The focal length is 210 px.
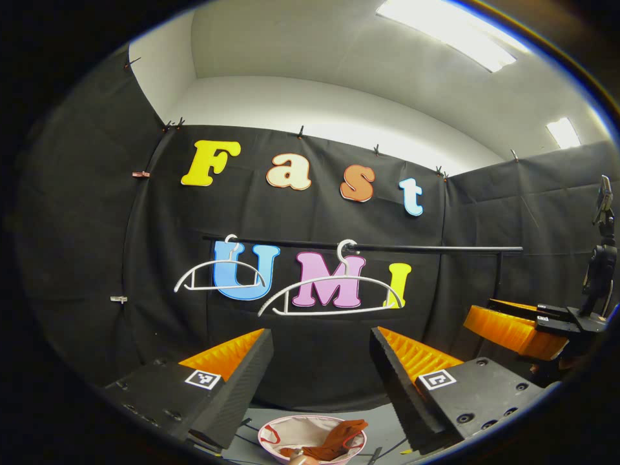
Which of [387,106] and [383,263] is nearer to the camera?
[383,263]

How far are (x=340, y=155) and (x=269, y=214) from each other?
58.8cm

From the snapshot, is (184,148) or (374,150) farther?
(374,150)

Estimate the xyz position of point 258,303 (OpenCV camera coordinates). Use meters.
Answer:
(-0.240, 0.362, 0.867)

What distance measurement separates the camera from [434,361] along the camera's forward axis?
0.250 feet

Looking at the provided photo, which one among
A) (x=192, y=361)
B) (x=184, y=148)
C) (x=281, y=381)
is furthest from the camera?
(x=184, y=148)

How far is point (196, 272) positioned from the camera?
862mm

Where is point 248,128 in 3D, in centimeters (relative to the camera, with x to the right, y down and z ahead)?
(-40.0, -75.1, 111.8)

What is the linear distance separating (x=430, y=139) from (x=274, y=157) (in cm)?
161.1

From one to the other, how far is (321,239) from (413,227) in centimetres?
49.3

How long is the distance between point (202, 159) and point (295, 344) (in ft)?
4.037

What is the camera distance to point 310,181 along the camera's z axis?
1084mm

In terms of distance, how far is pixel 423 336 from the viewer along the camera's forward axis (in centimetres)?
91.2

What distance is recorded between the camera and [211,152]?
40.65 inches

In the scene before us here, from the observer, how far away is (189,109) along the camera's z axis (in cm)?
128.9

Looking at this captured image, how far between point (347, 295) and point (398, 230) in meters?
0.466

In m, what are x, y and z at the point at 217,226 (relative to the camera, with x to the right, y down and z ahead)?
(-0.455, -0.035, 0.941)

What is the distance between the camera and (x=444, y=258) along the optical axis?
97.9 centimetres

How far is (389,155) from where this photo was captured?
46.38 inches

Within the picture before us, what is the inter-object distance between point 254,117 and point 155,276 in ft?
4.909

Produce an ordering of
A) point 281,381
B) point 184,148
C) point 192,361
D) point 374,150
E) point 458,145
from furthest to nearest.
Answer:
1. point 458,145
2. point 374,150
3. point 184,148
4. point 281,381
5. point 192,361

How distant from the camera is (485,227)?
30.09 inches

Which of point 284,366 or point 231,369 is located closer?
point 231,369
